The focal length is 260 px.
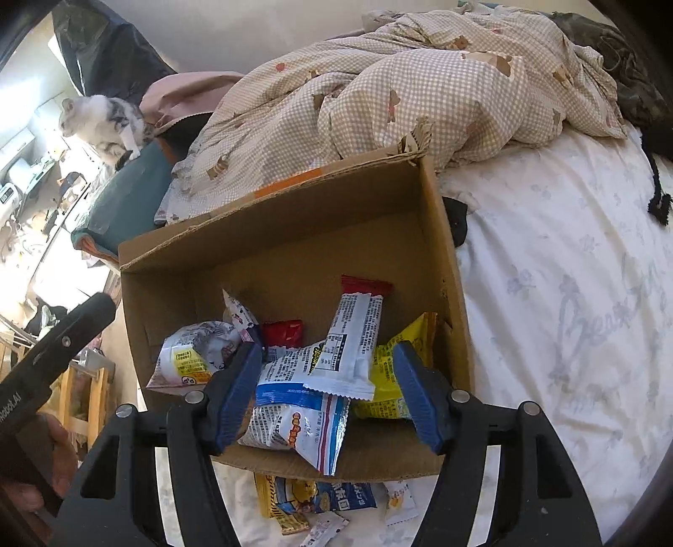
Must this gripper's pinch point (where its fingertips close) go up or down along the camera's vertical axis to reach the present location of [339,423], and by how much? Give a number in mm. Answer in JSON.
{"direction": "down", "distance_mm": 56}

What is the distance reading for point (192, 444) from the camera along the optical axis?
52mm

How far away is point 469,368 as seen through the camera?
0.355 feet

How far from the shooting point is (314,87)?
0.36 metres

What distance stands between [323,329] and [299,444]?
0.372 ft

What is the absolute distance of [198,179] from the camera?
1.794ft

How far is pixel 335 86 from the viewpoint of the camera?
1.163 ft

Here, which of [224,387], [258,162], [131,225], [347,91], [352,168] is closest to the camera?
[224,387]

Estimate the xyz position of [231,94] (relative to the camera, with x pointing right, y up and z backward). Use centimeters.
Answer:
(-23.1, 45.3, -48.3)

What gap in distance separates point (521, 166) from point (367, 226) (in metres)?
0.26

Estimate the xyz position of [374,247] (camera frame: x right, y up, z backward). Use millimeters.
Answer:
(42, 28, -221)

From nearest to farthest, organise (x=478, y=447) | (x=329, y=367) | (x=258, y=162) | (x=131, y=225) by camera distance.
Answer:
1. (x=478, y=447)
2. (x=329, y=367)
3. (x=258, y=162)
4. (x=131, y=225)

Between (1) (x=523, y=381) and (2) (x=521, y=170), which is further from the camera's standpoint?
(2) (x=521, y=170)

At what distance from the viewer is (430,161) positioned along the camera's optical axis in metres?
0.12

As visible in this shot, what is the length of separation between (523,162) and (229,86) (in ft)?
3.24

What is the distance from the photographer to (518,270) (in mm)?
204

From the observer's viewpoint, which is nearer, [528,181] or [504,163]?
[528,181]

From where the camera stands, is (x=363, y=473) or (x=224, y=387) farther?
(x=363, y=473)

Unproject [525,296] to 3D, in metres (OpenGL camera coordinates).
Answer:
(0.187, -0.015, -0.190)

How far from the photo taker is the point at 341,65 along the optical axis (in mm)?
355

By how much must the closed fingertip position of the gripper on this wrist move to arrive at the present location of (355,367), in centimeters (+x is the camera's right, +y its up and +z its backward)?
(1.8, -1.9, -2.7)

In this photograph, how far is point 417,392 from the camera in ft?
0.26

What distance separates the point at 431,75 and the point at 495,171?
154mm

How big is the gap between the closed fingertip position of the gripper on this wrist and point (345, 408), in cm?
5.7

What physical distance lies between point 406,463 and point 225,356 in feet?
0.55

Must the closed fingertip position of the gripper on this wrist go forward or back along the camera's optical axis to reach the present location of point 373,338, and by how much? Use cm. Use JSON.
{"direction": "forward", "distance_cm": 4.0}

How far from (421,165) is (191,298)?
283mm
